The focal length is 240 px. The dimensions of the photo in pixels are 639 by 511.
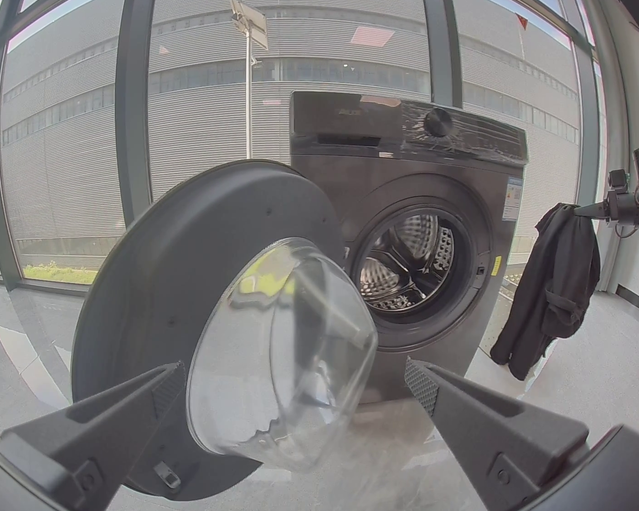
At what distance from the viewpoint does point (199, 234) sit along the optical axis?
14.4 centimetres

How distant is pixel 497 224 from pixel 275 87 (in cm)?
98.3

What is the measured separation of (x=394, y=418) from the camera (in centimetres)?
64.9

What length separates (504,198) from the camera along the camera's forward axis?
494 millimetres

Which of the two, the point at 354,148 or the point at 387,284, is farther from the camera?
the point at 387,284

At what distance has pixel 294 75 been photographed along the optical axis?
0.87 metres

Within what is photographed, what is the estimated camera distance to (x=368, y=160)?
1.400 ft

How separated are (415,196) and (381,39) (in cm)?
98.7

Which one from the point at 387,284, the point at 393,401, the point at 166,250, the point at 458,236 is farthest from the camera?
the point at 387,284

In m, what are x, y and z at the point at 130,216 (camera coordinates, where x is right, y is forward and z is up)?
(-0.813, 0.817, 0.166)

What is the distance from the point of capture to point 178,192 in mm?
139

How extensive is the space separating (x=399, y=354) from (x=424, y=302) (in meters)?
0.16

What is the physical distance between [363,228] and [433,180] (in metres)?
0.18

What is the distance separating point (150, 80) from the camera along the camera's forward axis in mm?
780

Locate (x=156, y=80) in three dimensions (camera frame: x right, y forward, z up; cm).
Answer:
(-75.6, 78.6, 83.8)

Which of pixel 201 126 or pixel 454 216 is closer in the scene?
pixel 454 216

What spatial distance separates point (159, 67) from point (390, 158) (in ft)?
3.89

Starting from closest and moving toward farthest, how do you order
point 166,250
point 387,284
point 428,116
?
point 166,250
point 428,116
point 387,284

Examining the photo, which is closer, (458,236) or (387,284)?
(458,236)

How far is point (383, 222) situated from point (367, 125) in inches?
7.66

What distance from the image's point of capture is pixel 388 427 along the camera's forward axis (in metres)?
0.62

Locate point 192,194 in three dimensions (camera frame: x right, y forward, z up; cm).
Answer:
(-8.6, 14.3, 4.1)

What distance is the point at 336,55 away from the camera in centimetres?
86.7
